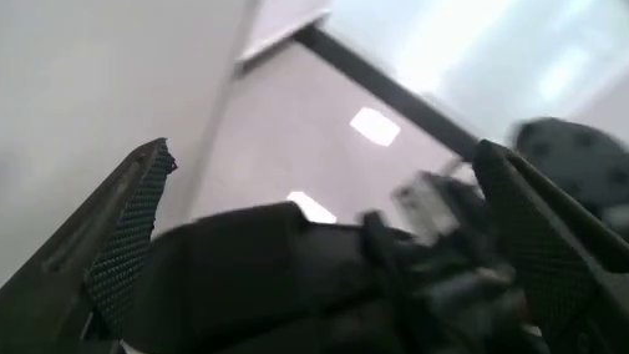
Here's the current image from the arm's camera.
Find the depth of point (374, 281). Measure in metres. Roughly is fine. around 0.28m
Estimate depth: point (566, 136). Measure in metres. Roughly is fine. around 0.23m
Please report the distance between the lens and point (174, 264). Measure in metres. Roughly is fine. around 0.30m
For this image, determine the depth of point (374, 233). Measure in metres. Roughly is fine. around 0.30m
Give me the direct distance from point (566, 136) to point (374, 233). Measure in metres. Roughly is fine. around 0.13m
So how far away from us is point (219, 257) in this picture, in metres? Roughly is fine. around 0.29m
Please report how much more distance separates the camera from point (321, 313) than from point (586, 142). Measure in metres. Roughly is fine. around 0.04m
